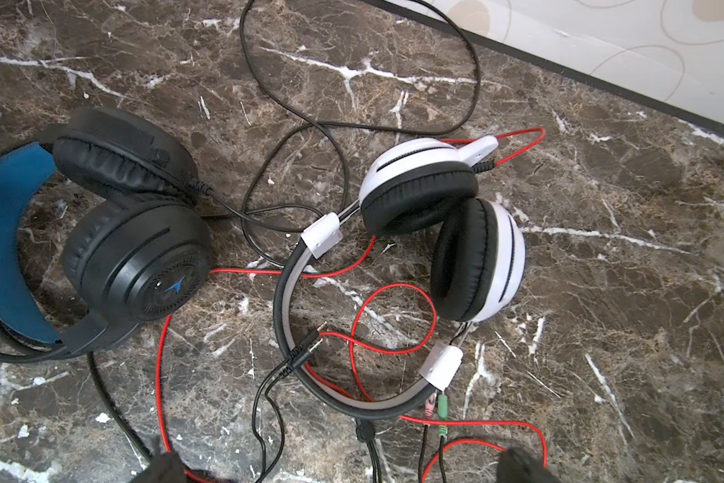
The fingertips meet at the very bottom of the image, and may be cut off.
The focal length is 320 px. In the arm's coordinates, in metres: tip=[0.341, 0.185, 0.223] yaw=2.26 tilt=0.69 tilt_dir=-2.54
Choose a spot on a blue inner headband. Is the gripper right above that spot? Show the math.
Blue inner headband: pixel (11, 180)
Where the gripper would land: (324, 398)
Error right in the image ≈ -0.271 m
Error up in the image ≈ 0.171 m
Image right, in the arm's axes = (cos(yaw), sin(yaw)) = (cos(2.26), sin(2.26)) = (-0.636, 0.772)
Image up, in the arm's axes = (-sin(yaw), cos(yaw)) = (-0.772, -0.636)
Move = error right × image right + error up × image up = -0.271 × (-0.636, 0.772) + 0.171 × (-0.772, -0.636) = (0.040, -0.318) m
New position = tip + move = (0.341, 0.185) + (0.040, -0.318) = (0.381, -0.133) m
Length of the move = √(0.040² + (-0.318)²) = 0.321 m
Lined up (within 0.02 m)? 0.321 ≥ 0.02, so no
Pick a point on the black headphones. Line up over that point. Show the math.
Black headphones: pixel (136, 256)
Where the gripper would land: (324, 398)
Error right in the image ≈ -0.124 m
Error up in the image ≈ 0.090 m
Image right, in the arm's axes = (cos(yaw), sin(yaw)) = (cos(2.26), sin(2.26)) = (-0.636, 0.772)
Image up, in the arm's axes = (-sin(yaw), cos(yaw)) = (-0.772, -0.636)
Move = error right × image right + error up × image up = -0.124 × (-0.636, 0.772) + 0.090 × (-0.772, -0.636) = (0.009, -0.153) m
New position = tip + move = (0.341, 0.185) + (0.009, -0.153) = (0.350, 0.032) m
Length of the move = √(0.009² + (-0.153)²) = 0.153 m
Lined up already (within 0.02 m)? 0.153 ≥ 0.02, so no
